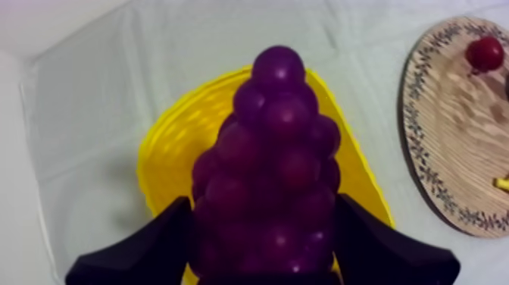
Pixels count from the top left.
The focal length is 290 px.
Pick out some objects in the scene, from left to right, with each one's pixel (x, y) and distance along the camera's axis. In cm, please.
yellow object: [168, 152]; 30.3 cm
round wooden plate: [454, 123]; 33.0 cm
red cherry tomato: [485, 54]; 30.0 cm
yellow object: [501, 183]; 29.9 cm

